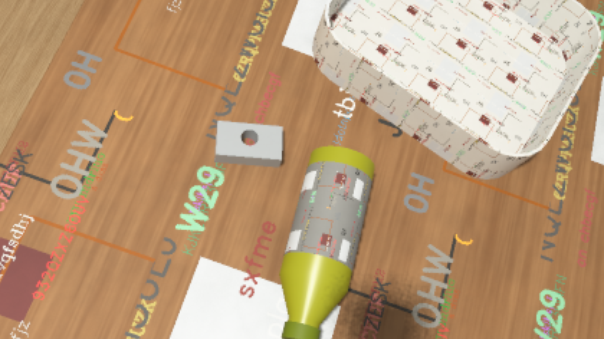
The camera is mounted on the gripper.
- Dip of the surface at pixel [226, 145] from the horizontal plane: 0°
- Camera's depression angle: 65°
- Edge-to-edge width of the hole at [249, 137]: 16 millimeters
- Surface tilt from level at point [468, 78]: 0°
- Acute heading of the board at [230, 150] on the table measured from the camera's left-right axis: 1°
